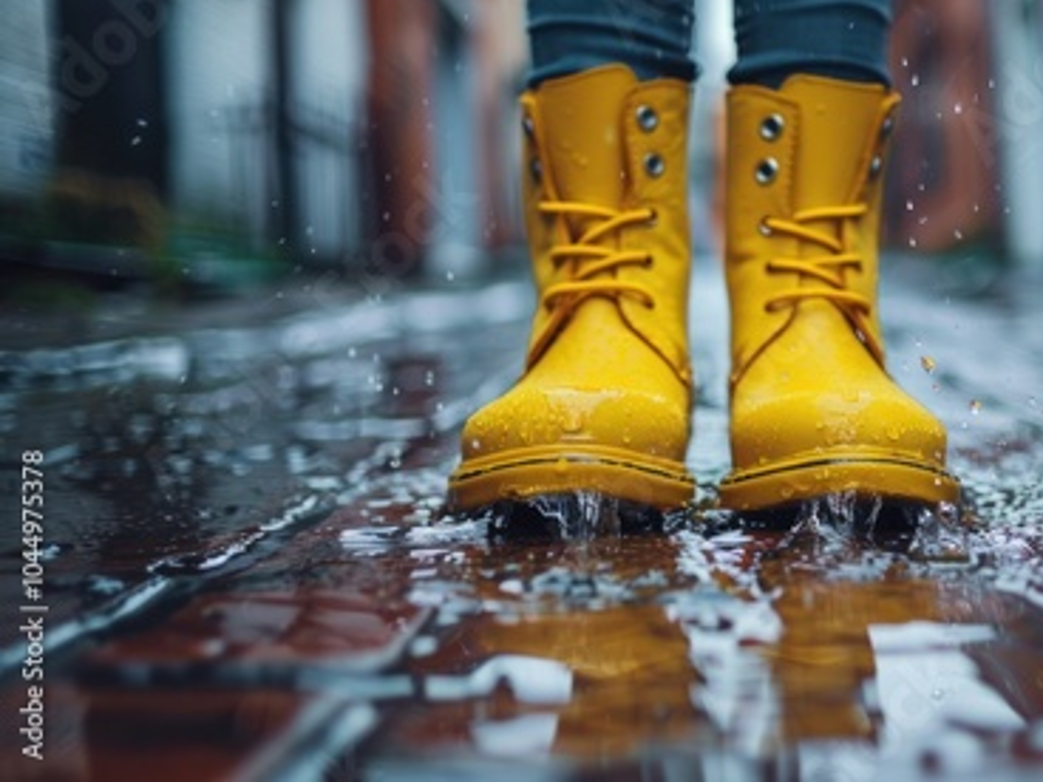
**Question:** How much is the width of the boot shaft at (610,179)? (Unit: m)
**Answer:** Approx. 0.080 m.

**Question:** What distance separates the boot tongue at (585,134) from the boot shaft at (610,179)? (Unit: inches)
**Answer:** Approx. 1.0 in.

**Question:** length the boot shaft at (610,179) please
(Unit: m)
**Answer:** Approx. 0.157 m.

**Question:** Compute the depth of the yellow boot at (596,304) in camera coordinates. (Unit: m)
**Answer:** Approx. 0.996 m.

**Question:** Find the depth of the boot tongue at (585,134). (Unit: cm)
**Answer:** Approx. 100.0 cm.

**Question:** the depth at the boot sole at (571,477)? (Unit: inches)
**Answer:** Approx. 35.6 in.

